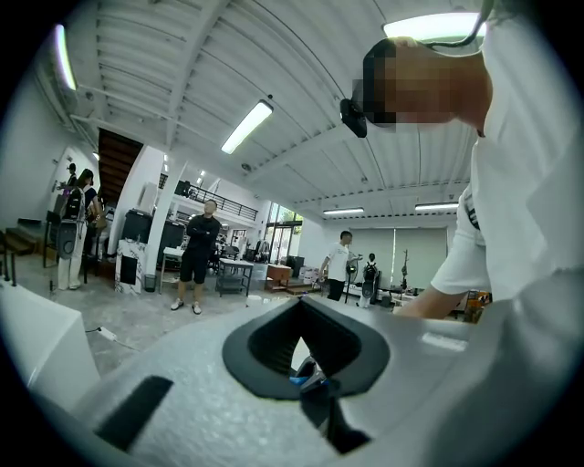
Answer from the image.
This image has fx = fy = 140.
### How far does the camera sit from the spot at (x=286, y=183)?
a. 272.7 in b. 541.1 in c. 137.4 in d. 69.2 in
c

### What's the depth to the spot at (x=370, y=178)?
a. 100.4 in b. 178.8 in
a

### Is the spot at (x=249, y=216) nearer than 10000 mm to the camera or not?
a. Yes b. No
a

